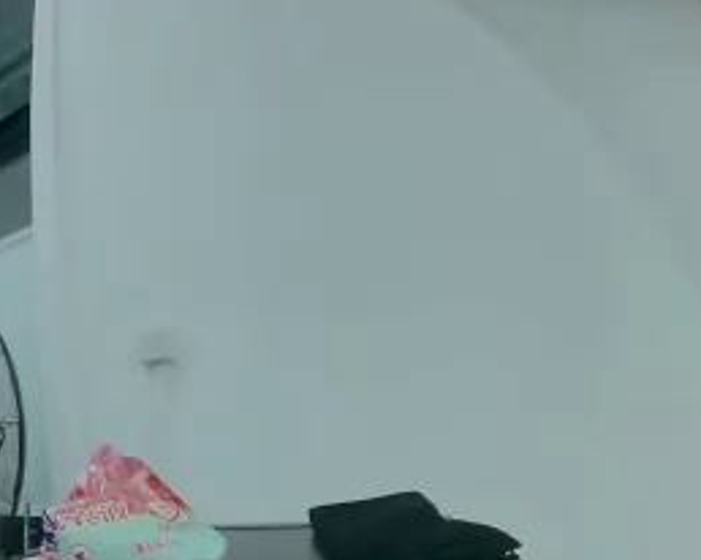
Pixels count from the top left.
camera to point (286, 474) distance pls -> 86 cm
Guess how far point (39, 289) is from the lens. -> 96 cm
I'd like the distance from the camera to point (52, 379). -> 88 cm
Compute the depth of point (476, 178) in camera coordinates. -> 107 cm
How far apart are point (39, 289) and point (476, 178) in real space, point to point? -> 117 cm
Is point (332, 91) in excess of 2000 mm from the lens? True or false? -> False
